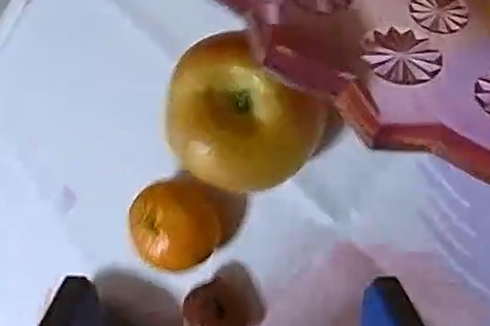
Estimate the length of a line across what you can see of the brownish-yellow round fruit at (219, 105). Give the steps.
Real size ≈ 6.3 cm
Edges: (176, 68), (296, 172)
Size in pixels = √((296 - 176)² + (172 - 68)²) = 159 px
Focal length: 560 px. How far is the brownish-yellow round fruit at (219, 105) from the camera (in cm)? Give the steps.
Distance from the camera = focal length · real size / size in pixels = 560 · 6.3 / 159 = 22.2 cm
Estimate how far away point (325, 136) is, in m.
0.25
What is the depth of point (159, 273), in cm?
29.6
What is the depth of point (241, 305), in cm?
26.4
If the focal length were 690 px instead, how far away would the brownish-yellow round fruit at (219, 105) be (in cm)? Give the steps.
Distance from the camera = focal length · real size / size in pixels = 690 · 6.3 / 159 = 27.3 cm
